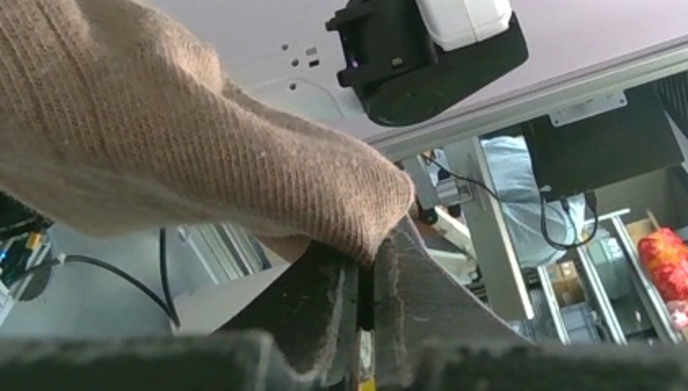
depth to the point at (267,180):
107 millimeters
excess range of the point at (450,139) relative to the point at (406,18):
452 millimeters
the point at (548,20) distance to camera:
838 millimeters
which nearer the point at (167,254) or the point at (347,161):
The point at (347,161)
estimated 3D distance, the point at (450,139) to the point at (406,18):
465 millimeters
d(the point at (347,161), the point at (167,254)):
807 millimeters
the point at (402,272) distance from lens:
98 millimeters
